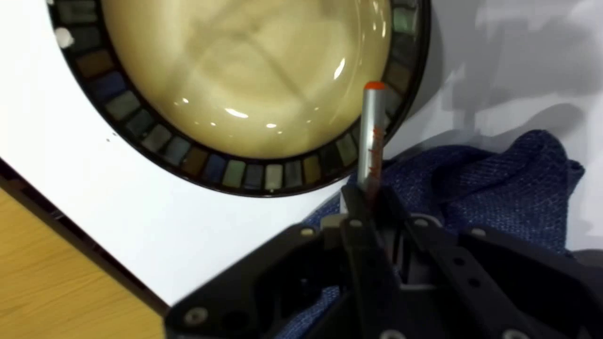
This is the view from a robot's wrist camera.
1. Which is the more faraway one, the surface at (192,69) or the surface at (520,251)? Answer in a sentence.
Out of the surface at (192,69) and the surface at (520,251), the one further from the camera is the surface at (192,69).
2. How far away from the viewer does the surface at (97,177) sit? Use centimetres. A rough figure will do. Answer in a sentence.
The surface at (97,177) is at a depth of 32cm.
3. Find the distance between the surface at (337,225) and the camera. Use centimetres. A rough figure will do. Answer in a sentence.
The surface at (337,225) appears at a camera distance of 14cm.
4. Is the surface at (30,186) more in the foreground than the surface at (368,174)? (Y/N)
N.
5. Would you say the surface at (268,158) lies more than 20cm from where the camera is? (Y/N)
Y.
